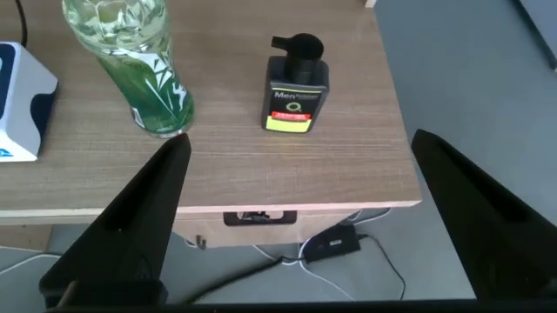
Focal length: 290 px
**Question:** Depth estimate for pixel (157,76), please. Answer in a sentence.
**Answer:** Pixel (157,76) has a depth from the camera of 263 mm.

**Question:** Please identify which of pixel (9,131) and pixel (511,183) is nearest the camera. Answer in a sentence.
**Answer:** When pixel (9,131) and pixel (511,183) are compared by distance to the camera, the closer is pixel (9,131).

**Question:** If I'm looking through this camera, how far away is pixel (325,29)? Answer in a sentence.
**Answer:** From the viewpoint of this photo, pixel (325,29) is 453 mm away.

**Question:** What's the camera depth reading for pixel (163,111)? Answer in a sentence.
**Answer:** The camera sees pixel (163,111) at a depth of 303 mm.

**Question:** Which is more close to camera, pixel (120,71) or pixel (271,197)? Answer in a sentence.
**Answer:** Measured from the camera, the closer of pixel (120,71) and pixel (271,197) is pixel (120,71).

